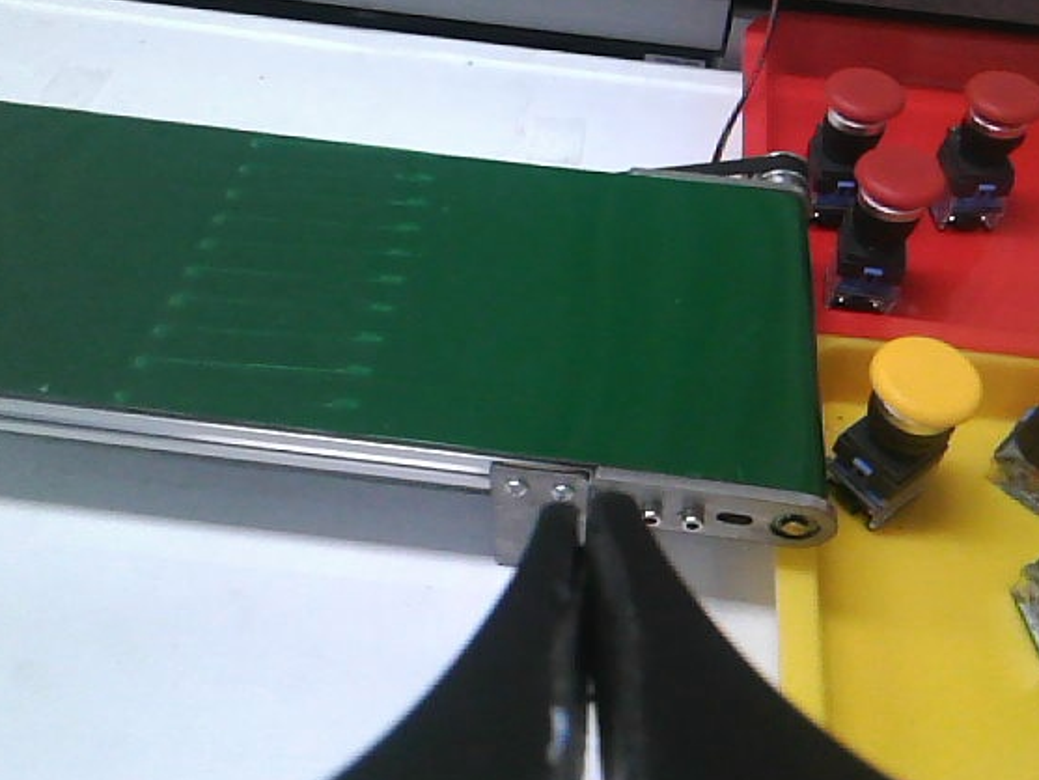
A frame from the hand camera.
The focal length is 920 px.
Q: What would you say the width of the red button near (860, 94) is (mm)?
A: 35
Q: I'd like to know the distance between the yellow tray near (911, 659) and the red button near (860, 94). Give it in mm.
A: 246
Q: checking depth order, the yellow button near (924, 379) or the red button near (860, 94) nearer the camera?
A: yellow button
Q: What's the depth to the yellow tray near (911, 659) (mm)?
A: 331
